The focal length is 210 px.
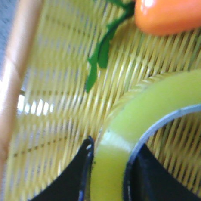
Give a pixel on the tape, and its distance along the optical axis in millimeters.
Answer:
(149, 114), 88 millimeters

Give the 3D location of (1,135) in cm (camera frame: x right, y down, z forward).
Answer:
(-6.0, 2.1, 13.2)

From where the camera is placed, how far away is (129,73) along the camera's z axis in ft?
0.59

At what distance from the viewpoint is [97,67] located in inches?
7.01

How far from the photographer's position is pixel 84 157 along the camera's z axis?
0.311ft

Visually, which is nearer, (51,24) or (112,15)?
(51,24)

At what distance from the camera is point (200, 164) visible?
0.604 ft

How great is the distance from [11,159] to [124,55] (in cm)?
11.6

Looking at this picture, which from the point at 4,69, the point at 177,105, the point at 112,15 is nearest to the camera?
the point at 177,105

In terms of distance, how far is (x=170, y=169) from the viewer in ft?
0.61

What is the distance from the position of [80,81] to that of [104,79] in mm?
21

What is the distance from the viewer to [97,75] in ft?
0.59

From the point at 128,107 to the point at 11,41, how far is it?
3.09 inches

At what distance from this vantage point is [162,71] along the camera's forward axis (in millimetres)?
177

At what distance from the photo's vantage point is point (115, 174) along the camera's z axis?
0.296 ft

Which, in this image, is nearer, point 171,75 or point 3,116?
point 171,75

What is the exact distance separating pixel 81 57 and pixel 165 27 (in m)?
0.07
